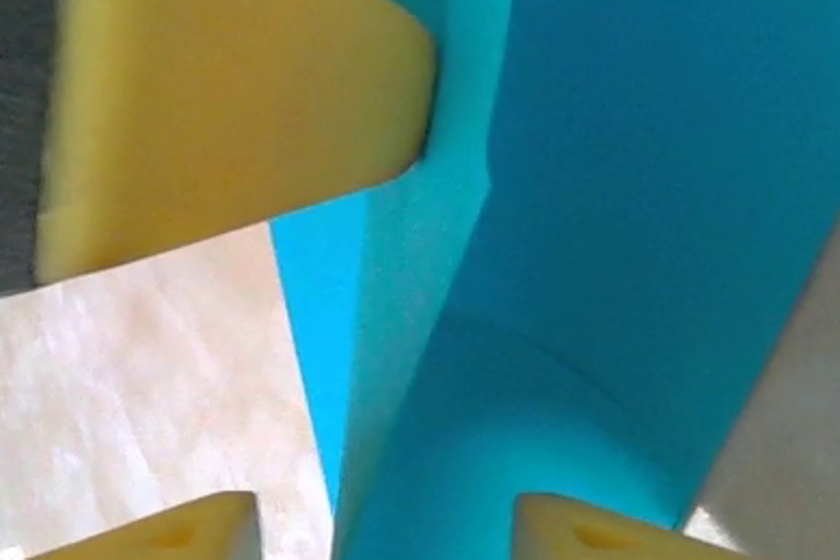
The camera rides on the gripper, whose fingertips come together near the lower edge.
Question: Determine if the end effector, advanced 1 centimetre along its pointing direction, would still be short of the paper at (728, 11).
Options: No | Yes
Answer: Yes

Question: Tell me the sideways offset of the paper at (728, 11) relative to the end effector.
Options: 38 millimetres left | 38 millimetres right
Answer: 38 millimetres right

